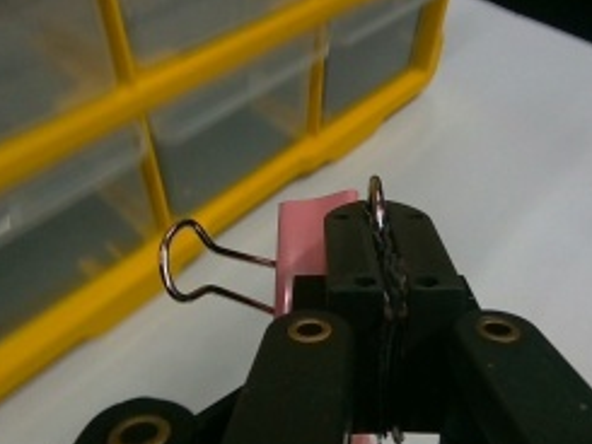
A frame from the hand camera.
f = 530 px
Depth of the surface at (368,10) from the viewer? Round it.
31 cm

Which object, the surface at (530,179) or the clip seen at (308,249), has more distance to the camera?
the surface at (530,179)

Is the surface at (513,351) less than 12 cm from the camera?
yep

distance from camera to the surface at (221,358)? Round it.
27 cm

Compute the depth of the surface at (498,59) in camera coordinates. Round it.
47 cm

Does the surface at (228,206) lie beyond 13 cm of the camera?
yep

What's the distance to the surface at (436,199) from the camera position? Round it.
35 cm

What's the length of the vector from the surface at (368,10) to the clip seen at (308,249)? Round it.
23 cm

